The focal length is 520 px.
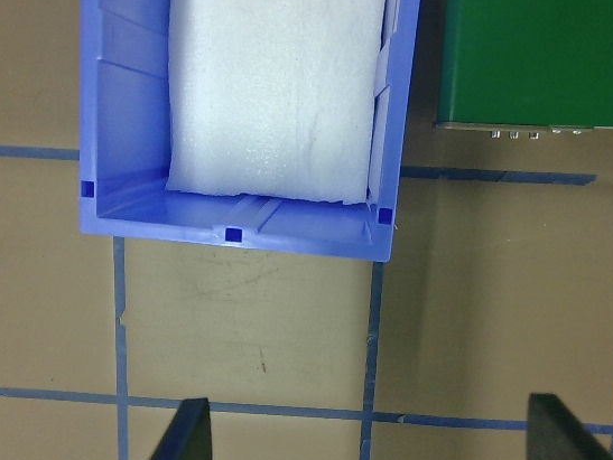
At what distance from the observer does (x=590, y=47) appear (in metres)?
0.35

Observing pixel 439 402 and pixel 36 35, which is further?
pixel 439 402

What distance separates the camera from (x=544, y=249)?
18.07 inches

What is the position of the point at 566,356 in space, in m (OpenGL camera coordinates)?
(0.242, -0.118, -0.478)

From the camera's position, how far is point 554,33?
352 millimetres

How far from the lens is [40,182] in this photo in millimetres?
479

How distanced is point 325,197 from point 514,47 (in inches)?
7.03

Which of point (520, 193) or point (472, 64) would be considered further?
point (520, 193)

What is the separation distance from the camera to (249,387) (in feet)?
1.66

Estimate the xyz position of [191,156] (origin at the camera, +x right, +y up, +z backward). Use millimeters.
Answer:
(-94, 60, -427)

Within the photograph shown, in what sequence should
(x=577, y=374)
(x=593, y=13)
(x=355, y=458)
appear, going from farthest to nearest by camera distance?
(x=355, y=458) → (x=577, y=374) → (x=593, y=13)

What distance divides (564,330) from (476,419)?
118 mm

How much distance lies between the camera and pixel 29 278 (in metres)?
0.50

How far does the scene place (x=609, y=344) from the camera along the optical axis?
1.552ft

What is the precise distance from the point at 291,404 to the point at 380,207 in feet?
0.87

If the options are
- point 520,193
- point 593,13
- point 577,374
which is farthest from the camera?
point 577,374

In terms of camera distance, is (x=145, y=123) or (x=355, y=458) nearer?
(x=145, y=123)

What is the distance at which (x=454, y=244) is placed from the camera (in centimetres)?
46.4

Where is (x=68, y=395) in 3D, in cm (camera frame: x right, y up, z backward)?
(-23.3, -16.3, -52.0)

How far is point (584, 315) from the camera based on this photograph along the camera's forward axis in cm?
46.9

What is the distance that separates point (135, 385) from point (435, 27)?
429 millimetres

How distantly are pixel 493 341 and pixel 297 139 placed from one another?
0.26 m

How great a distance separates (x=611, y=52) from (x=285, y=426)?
42.3 cm
